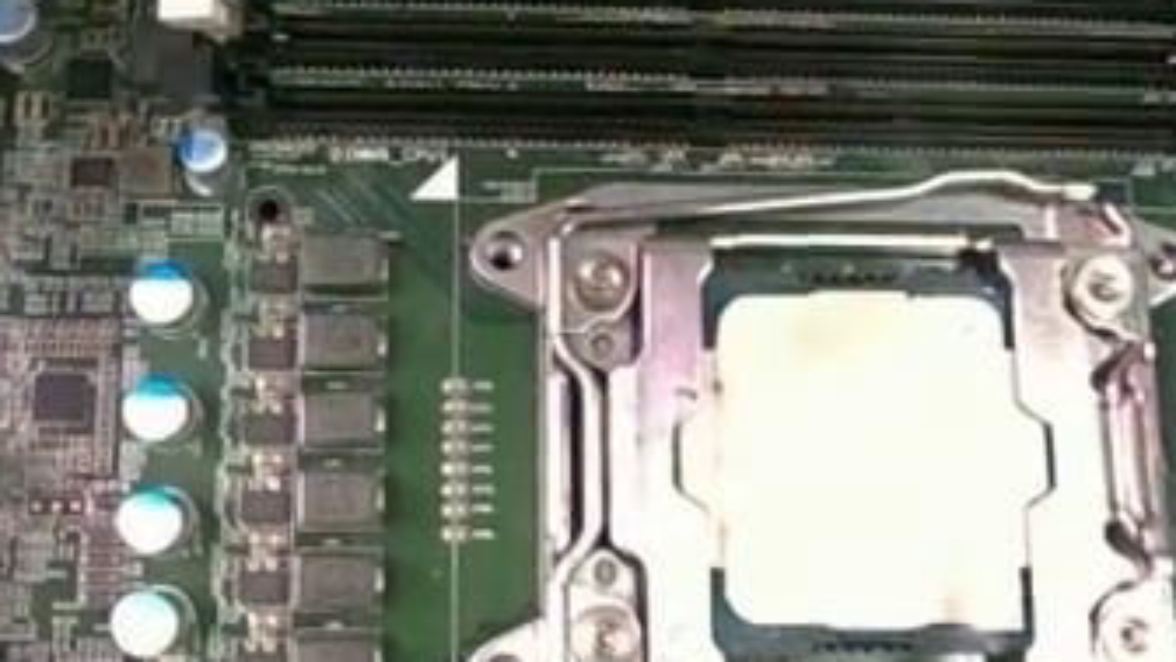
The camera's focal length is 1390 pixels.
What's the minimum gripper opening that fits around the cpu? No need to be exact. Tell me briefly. About 2 in across.
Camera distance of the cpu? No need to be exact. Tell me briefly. 7 in.
